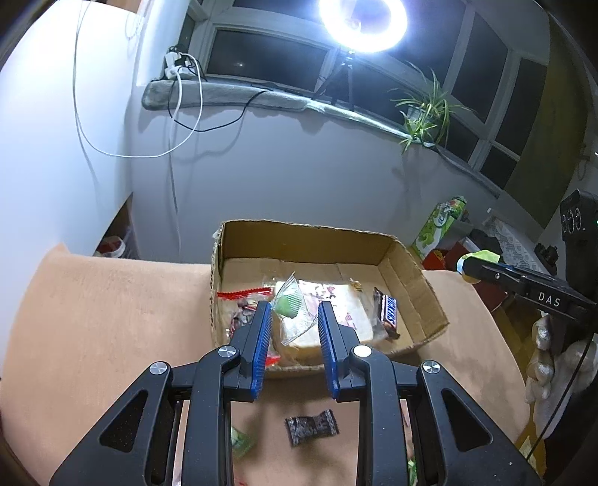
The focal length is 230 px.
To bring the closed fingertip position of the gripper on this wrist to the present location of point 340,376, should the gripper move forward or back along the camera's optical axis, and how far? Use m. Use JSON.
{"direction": "back", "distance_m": 0.062}

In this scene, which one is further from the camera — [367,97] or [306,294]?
[367,97]

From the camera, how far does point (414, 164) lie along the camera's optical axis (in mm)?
676

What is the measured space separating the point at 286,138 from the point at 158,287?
493 millimetres

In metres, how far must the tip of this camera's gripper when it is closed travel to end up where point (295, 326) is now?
0.080

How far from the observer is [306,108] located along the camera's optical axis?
51.5 centimetres

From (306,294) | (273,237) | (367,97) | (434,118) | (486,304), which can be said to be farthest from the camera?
(367,97)

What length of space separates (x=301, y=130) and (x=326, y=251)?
1.304ft

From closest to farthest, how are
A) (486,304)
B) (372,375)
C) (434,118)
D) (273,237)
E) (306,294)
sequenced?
(372,375) < (306,294) < (273,237) < (434,118) < (486,304)

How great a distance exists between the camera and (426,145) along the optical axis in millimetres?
629

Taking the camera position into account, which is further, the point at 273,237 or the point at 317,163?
the point at 317,163

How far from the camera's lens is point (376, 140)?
60.2 centimetres

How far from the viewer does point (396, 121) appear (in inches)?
49.91

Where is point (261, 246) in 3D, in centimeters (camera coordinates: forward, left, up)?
(28.9, 4.1, 0.2)

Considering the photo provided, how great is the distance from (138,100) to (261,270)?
1.788 ft

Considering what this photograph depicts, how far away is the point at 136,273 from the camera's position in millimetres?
233

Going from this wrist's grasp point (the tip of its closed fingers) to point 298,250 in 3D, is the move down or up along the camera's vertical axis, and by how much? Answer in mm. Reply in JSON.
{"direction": "up", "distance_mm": 33}

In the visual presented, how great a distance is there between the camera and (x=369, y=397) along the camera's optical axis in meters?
0.054

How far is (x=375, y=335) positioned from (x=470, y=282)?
115 mm

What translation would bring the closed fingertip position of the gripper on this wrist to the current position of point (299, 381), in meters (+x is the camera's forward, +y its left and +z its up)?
(0.070, -0.005, -0.097)

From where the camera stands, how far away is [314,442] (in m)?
0.154

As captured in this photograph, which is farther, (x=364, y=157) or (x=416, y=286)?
(x=364, y=157)

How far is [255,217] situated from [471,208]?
101.0 centimetres

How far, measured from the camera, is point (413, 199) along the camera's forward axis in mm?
781

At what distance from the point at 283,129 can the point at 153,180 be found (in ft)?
1.301

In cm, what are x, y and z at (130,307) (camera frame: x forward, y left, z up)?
(20.0, 18.1, -6.5)

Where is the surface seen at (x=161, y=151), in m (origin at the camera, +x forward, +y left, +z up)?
(0.507, 0.360, 0.263)
